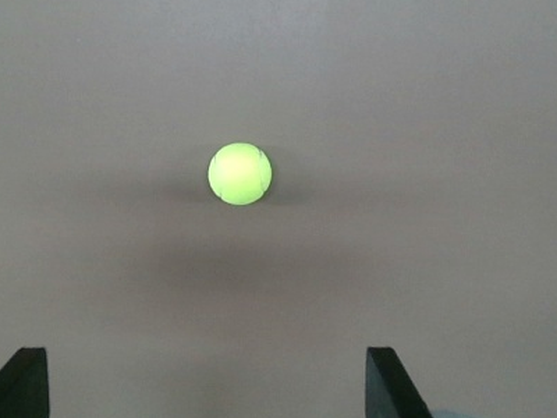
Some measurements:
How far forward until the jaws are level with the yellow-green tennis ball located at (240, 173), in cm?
Something like 38.3 cm.
